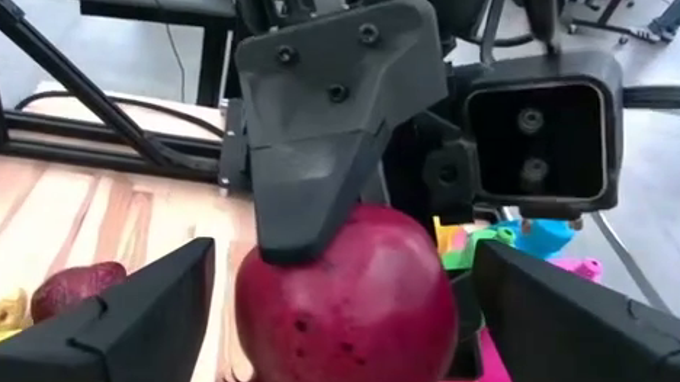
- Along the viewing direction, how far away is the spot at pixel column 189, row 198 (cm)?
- 63.1 centimeters
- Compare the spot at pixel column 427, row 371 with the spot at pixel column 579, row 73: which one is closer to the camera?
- the spot at pixel column 427, row 371
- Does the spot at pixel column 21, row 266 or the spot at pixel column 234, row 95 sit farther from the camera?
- the spot at pixel column 234, row 95
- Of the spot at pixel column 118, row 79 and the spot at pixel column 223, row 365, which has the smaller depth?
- the spot at pixel column 223, row 365
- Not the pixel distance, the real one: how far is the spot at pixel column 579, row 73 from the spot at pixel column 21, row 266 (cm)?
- 55.3 centimeters
